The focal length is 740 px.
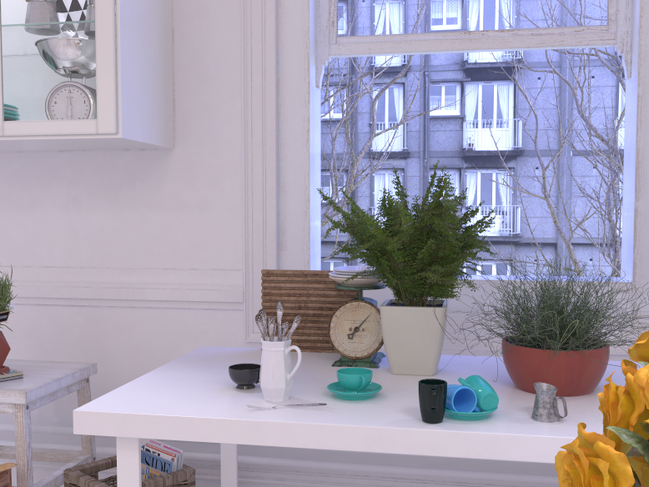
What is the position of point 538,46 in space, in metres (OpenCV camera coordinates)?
(0.69, -0.64, 2.40)

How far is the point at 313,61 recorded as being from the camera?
2.50m

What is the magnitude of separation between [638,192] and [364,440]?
1353mm

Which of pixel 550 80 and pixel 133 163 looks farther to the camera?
pixel 550 80

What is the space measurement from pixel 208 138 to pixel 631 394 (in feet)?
7.01

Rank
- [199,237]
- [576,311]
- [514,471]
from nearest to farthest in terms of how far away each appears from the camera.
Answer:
[576,311]
[514,471]
[199,237]

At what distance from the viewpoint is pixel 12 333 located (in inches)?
105

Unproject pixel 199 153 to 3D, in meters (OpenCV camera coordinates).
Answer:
(-0.42, -0.30, 2.50)

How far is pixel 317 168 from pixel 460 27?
2.19 ft

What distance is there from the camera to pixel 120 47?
213 cm

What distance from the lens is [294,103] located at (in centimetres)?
246

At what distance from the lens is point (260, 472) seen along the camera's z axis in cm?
249

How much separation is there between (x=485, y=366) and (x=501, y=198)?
3803 mm

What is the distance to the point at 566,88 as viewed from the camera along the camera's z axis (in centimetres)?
544

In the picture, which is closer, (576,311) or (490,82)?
(576,311)

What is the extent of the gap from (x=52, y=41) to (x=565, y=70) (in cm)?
421

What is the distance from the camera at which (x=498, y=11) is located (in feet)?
7.98

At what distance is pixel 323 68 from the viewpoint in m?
2.55

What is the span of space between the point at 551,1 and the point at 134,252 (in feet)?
5.30

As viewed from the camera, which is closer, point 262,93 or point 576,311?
point 576,311

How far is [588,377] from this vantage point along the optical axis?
1.59m

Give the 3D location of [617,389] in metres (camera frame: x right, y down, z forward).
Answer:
(0.20, 0.10, 0.49)

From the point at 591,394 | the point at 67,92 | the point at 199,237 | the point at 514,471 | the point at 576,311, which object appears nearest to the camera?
the point at 591,394
